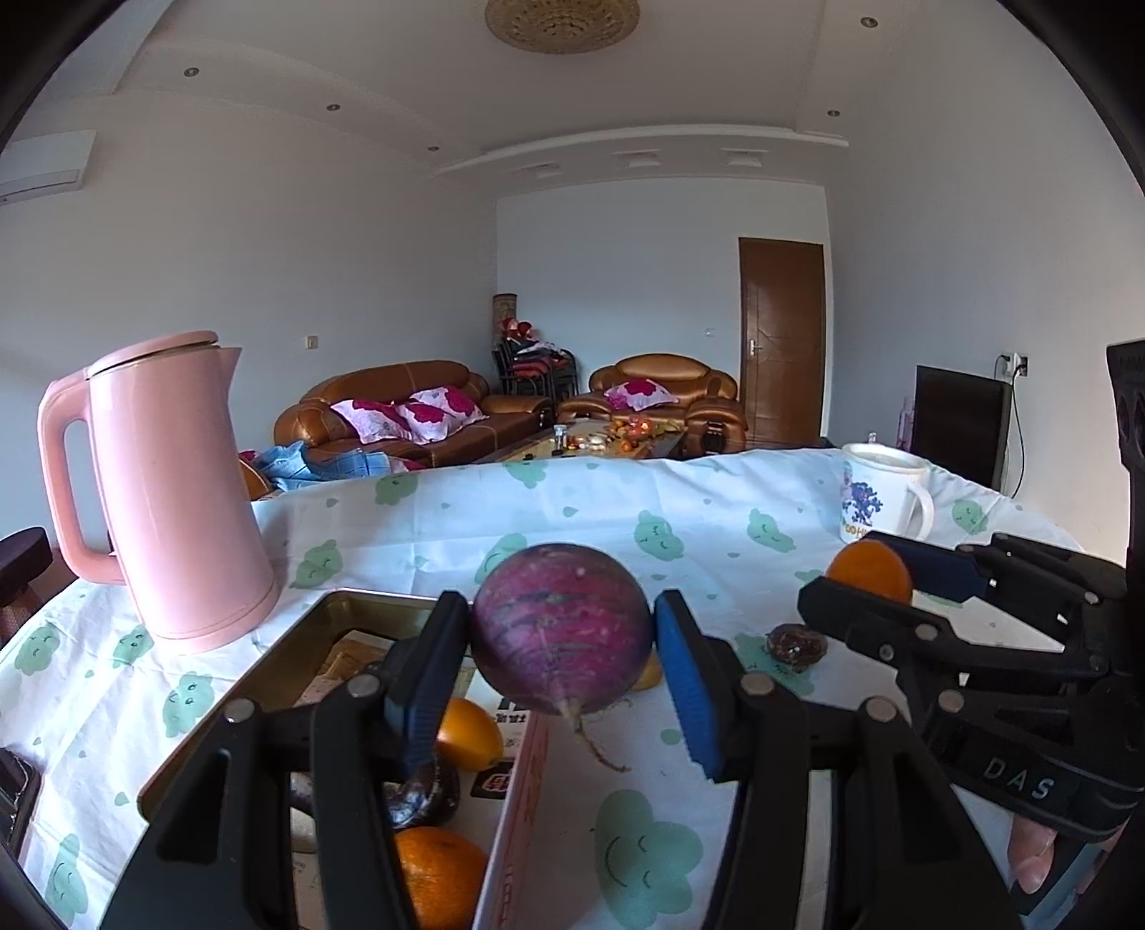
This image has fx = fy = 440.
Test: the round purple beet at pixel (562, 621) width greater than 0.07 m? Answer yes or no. No.
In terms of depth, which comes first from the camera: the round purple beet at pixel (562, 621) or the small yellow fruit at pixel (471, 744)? The round purple beet.
